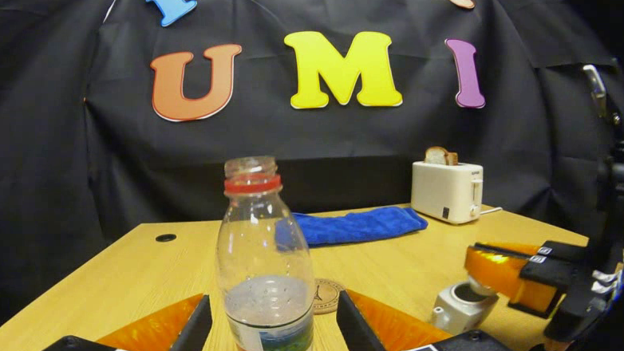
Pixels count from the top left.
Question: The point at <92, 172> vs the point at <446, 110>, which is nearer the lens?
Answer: The point at <92, 172>.

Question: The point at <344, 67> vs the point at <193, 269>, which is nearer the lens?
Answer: The point at <193, 269>.

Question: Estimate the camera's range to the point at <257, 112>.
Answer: Roughly 646 millimetres.

